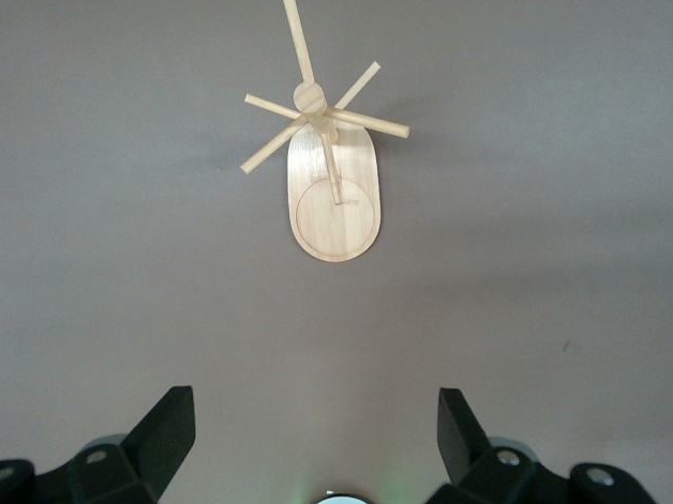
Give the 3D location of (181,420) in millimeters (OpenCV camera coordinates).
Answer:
(-52, 57, 140)

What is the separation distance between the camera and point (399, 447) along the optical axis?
0.70m

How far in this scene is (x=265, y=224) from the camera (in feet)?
2.12

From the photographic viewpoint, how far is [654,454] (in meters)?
0.68

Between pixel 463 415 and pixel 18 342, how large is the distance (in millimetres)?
813

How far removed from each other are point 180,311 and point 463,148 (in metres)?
0.51

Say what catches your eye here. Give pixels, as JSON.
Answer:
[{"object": "rack", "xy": [330, 177]}]

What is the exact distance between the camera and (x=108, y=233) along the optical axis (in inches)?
25.94

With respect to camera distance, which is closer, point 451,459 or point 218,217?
point 451,459

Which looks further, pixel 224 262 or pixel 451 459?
pixel 224 262

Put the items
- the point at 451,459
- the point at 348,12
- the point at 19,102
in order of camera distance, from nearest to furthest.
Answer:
1. the point at 451,459
2. the point at 348,12
3. the point at 19,102

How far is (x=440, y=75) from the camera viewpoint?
23.62 inches

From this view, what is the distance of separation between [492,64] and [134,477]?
654mm

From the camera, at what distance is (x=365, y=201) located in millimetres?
624

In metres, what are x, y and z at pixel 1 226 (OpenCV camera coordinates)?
(-0.534, -0.041, 0.664)

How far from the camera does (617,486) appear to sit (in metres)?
0.09

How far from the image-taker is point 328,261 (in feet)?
2.13

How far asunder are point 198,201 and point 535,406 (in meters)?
0.64
